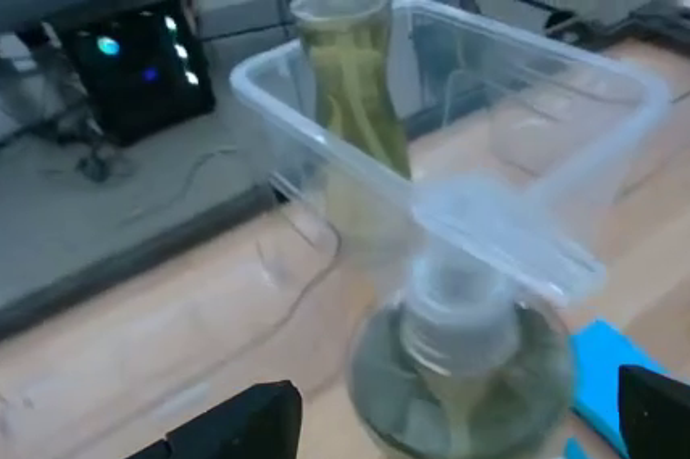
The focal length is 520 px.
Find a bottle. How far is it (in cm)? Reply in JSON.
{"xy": [461, 377], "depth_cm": 13.2}
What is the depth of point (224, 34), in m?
2.814
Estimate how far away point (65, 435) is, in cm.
35.8
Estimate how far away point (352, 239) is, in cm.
46.3
